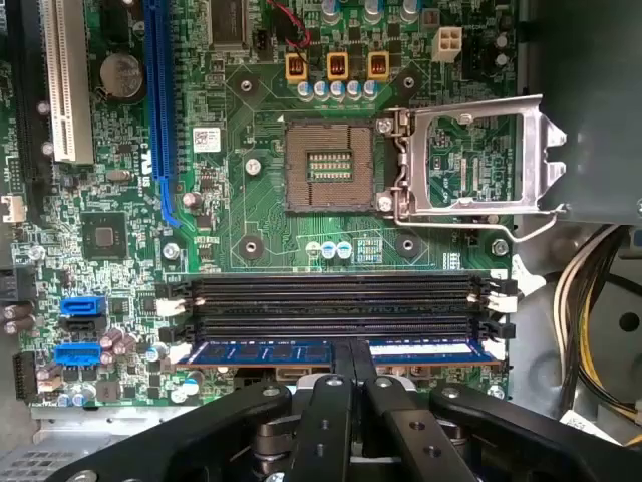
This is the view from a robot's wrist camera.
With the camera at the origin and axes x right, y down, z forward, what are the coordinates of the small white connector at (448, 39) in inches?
(2.1, -3.4, 6.6)
